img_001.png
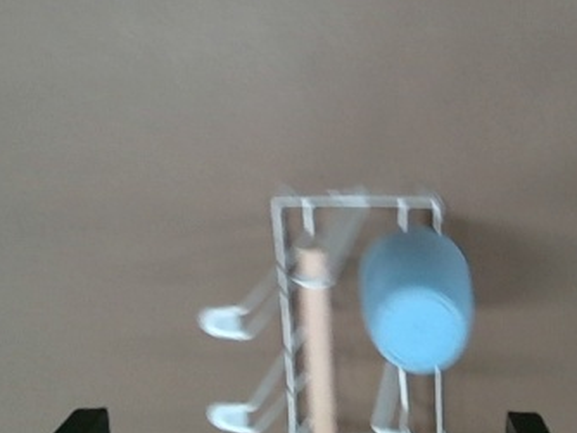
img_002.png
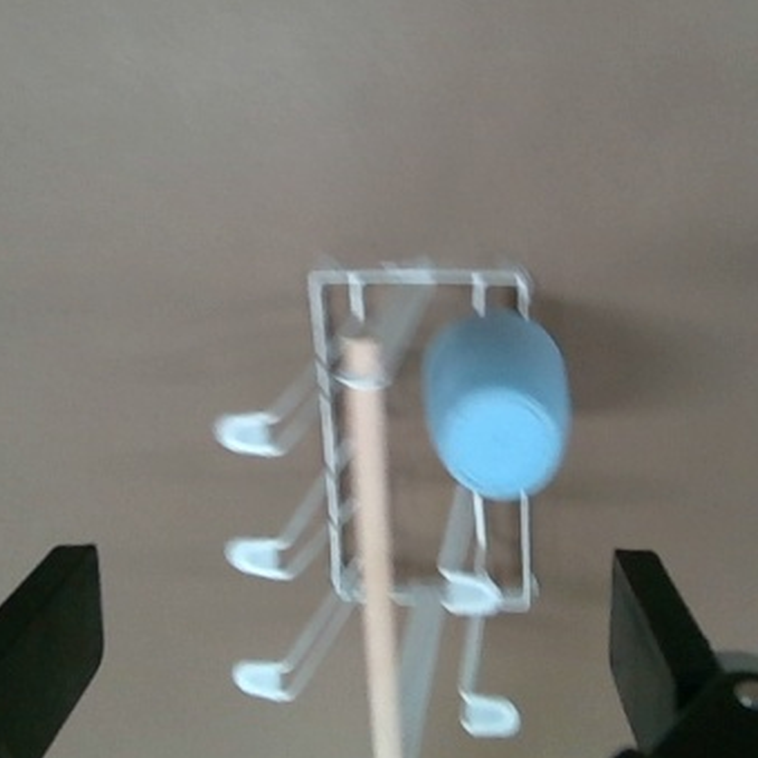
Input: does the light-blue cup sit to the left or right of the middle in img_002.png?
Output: Right
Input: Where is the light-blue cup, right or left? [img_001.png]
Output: Right
